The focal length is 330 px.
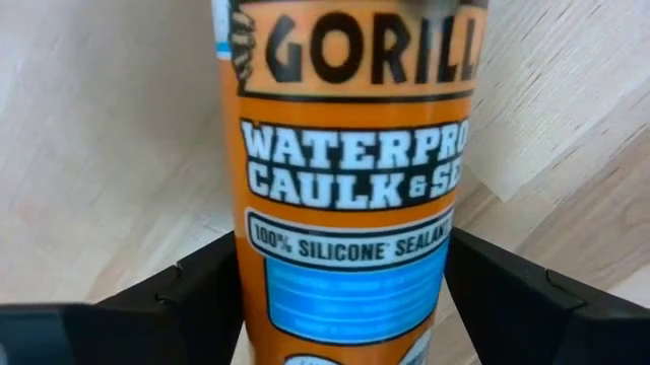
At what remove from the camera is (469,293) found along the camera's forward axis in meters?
0.088

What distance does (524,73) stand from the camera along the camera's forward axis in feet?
0.242

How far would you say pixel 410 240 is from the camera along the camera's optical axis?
0.213 ft

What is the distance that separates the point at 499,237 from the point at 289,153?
0.068m

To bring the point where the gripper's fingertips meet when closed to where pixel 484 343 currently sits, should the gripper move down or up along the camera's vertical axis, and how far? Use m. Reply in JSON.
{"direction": "down", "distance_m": 0.021}

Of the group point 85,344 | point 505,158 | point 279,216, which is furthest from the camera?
point 505,158

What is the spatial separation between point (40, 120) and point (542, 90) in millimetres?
117

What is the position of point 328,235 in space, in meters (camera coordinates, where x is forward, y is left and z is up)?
(0.061, 0.000, -0.009)

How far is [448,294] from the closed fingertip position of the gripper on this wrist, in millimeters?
32

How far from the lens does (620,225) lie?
3.60 inches

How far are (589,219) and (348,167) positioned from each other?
0.256 ft

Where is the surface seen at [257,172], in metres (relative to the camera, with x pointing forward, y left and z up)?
(0.061, 0.013, 0.002)

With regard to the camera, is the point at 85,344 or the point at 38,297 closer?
the point at 85,344

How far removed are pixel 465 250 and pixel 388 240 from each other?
38 mm

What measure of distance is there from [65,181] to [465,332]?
0.125 m

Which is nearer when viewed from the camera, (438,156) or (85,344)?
(85,344)

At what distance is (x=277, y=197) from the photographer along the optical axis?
0.060m

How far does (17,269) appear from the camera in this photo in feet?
0.308

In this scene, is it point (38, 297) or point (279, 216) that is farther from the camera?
point (38, 297)

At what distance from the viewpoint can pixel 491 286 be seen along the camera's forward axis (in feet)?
0.260

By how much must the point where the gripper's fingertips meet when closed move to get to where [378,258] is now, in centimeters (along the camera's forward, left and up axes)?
(-4.6, 0.0, 0.5)

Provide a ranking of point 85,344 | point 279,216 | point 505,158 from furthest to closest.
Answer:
point 505,158, point 279,216, point 85,344

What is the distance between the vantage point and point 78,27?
2.69 inches

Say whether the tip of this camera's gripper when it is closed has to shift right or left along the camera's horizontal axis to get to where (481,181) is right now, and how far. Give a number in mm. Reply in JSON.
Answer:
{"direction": "right", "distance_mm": 30}

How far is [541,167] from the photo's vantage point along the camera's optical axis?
0.084m

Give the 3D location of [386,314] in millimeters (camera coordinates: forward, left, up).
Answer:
(68, -12, -27)

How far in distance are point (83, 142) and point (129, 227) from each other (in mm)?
25
